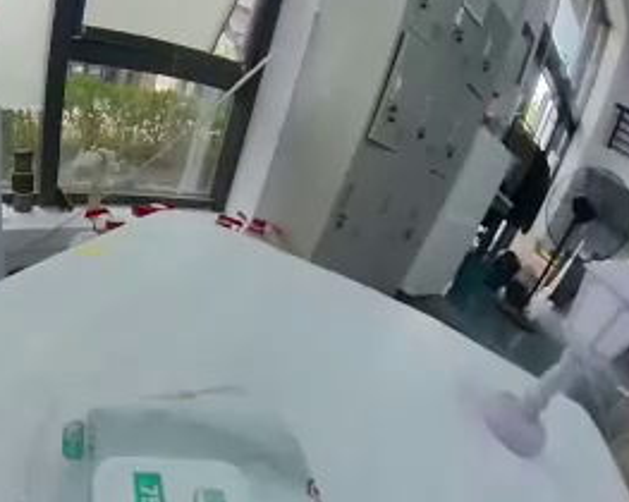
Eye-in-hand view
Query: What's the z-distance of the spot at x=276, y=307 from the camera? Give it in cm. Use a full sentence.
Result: In camera coordinates, the spot at x=276, y=307 has a depth of 35.7 cm.
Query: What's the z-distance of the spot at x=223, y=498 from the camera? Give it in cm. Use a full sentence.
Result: In camera coordinates, the spot at x=223, y=498 has a depth of 11.4 cm.
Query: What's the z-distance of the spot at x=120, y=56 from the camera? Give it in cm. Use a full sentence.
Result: In camera coordinates, the spot at x=120, y=56 has a depth of 134.1 cm.
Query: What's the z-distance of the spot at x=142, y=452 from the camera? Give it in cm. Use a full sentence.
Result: In camera coordinates, the spot at x=142, y=452 has a depth of 11.0 cm.
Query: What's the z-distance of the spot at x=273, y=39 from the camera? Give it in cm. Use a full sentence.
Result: In camera coordinates, the spot at x=273, y=39 has a depth of 177.6 cm.
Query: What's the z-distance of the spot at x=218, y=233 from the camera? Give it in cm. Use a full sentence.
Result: In camera coordinates, the spot at x=218, y=233 has a depth of 50.0 cm.
